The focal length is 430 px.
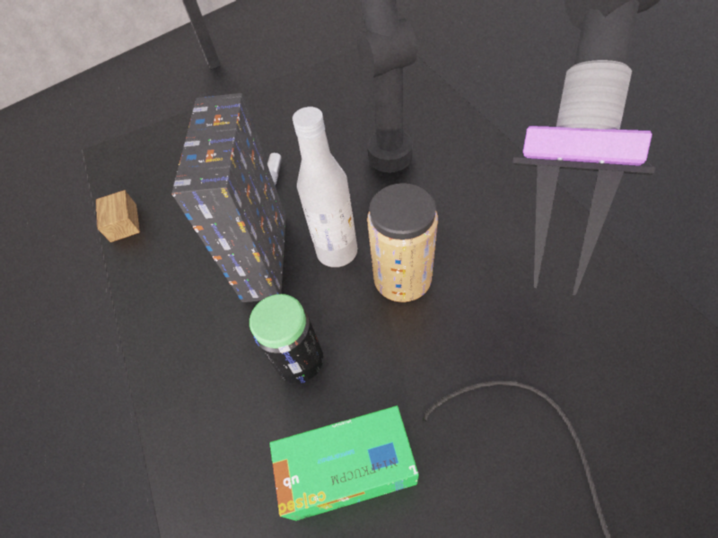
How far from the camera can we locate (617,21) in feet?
1.202

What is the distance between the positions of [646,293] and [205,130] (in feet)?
1.852

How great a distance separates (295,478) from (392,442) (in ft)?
0.314

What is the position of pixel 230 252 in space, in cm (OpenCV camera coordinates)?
(-14.7, -1.9, 49.6)

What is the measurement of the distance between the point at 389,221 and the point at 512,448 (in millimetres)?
276

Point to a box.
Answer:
(342, 464)

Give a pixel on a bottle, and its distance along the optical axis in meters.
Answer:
(324, 192), 0.491 meters

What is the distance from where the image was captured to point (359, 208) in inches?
26.31

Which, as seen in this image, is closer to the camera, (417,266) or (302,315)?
(302,315)

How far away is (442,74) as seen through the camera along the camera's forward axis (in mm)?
2261

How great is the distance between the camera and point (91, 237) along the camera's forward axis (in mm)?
1853

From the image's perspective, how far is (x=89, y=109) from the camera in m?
2.362

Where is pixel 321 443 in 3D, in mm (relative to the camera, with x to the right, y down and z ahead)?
(-36, 168, 416)

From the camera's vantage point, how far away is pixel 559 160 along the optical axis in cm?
40.5

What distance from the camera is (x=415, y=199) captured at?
0.472 meters

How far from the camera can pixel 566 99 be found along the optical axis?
39.1 cm

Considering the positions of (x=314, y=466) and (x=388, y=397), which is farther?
(x=388, y=397)

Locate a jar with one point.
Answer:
(286, 338)

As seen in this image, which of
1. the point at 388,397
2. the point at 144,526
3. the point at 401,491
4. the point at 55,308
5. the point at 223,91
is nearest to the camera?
the point at 401,491

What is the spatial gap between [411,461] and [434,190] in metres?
0.413
